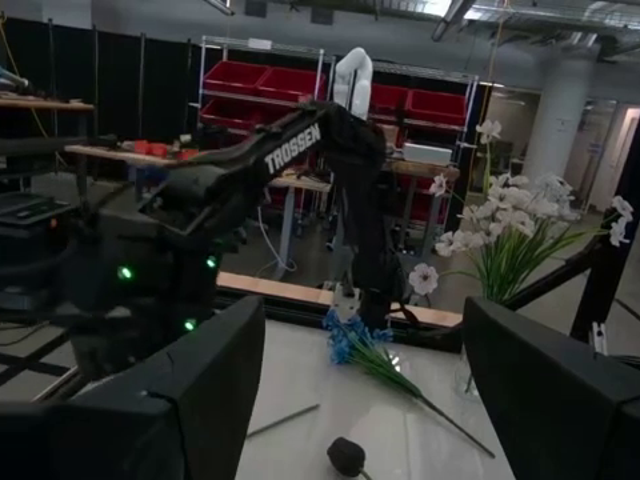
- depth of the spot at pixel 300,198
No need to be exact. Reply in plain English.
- Measured from the camera, the spot at pixel 300,198 is 333 cm away.
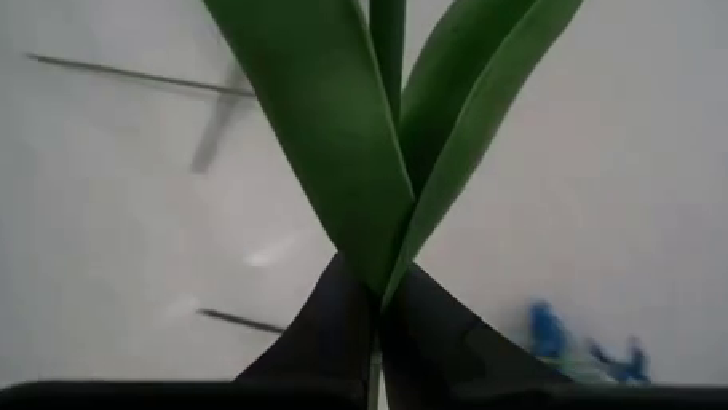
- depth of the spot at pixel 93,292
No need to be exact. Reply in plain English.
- Measured from the camera, the spot at pixel 93,292 is 41 cm away.
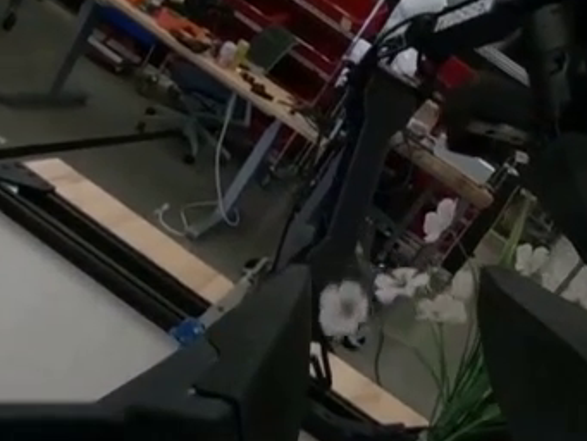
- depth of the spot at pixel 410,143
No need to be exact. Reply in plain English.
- Measured from the camera, the spot at pixel 410,143 is 261 cm away.
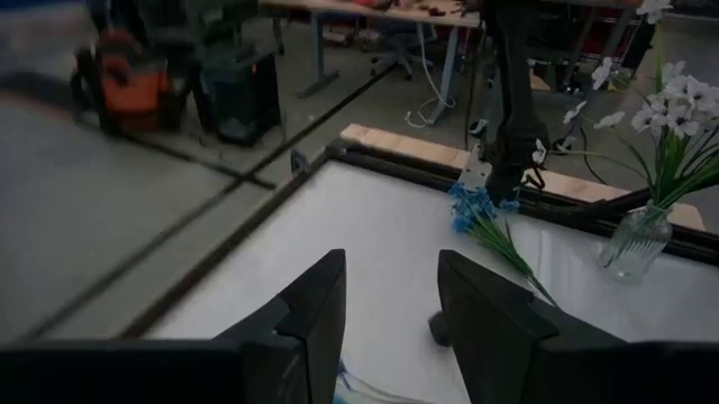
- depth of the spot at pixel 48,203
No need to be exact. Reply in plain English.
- Measured from the camera, the spot at pixel 48,203 is 200 cm away.
